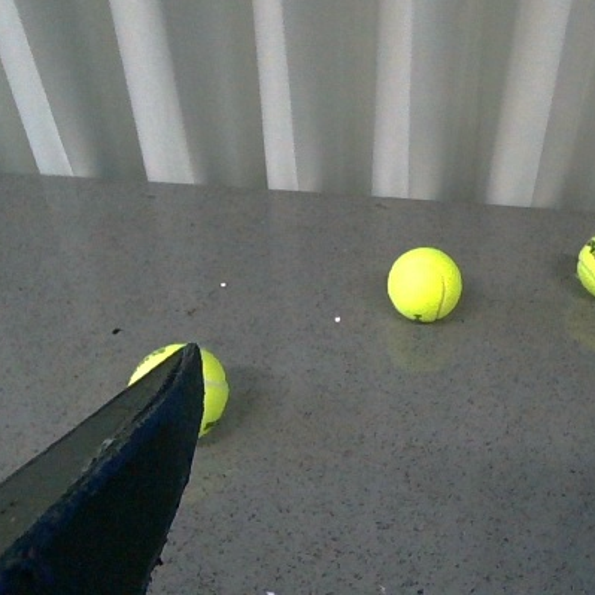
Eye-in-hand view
Q1. Give the distance from the end effector fingertips to the tennis ball at (425, 275). [millimetres] A rough figure will do. Write numbers in words.
A1. Four hundred twenty-two millimetres.

